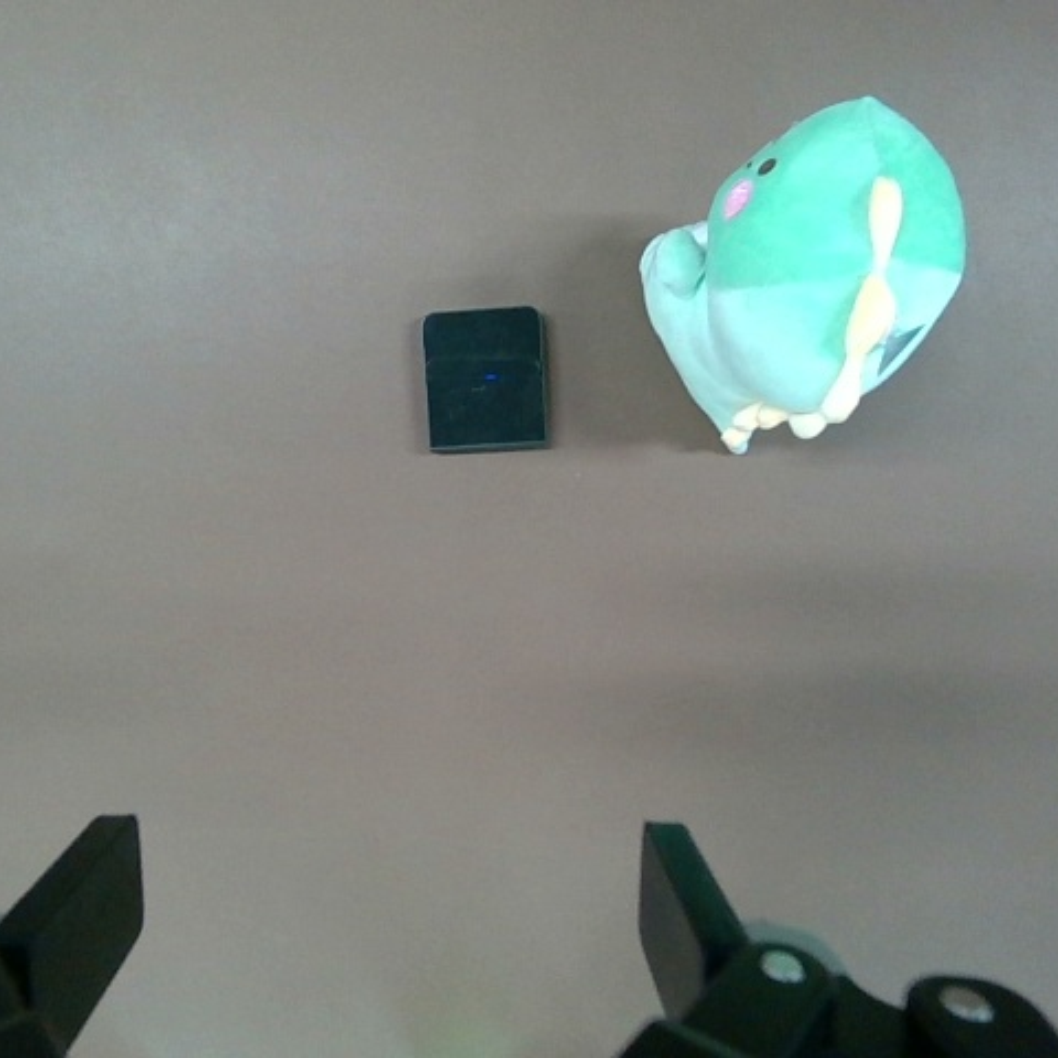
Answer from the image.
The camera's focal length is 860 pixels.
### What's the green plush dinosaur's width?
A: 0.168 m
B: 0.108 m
B: 0.108 m

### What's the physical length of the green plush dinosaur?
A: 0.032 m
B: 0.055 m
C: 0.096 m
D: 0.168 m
D: 0.168 m

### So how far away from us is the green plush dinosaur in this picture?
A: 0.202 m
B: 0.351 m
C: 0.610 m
B: 0.351 m

